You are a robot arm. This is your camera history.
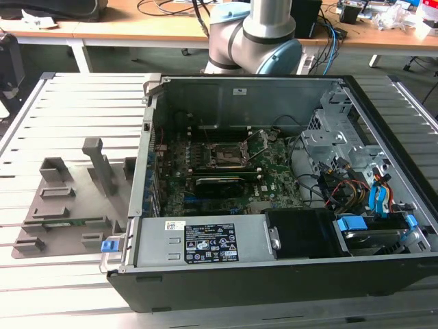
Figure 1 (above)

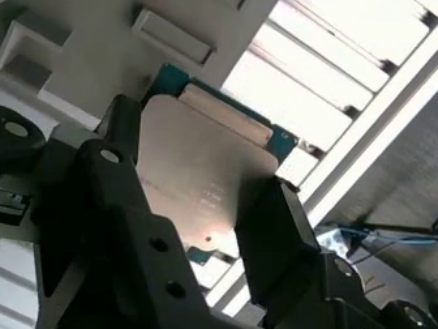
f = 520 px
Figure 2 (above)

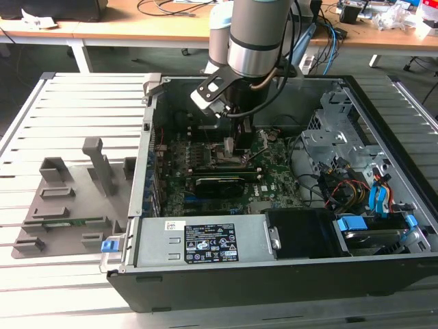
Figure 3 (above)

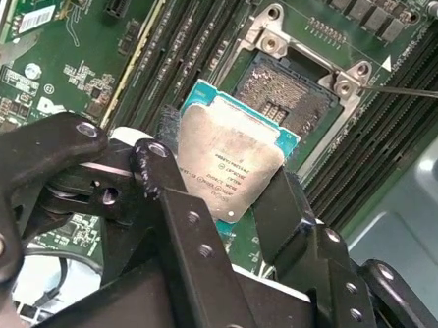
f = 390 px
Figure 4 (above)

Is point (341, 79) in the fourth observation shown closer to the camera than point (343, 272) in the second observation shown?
No
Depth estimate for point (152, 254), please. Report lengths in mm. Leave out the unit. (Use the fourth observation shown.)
88
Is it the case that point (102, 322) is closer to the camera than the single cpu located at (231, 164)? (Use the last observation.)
Yes
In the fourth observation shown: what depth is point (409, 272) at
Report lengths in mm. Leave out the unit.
208
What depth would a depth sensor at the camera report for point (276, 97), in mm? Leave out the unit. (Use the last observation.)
210
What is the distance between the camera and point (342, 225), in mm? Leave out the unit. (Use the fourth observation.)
253
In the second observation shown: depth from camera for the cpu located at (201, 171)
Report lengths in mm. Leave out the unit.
147
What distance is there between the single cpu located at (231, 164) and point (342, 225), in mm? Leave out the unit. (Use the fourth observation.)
135
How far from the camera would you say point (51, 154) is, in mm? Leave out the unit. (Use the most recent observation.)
85
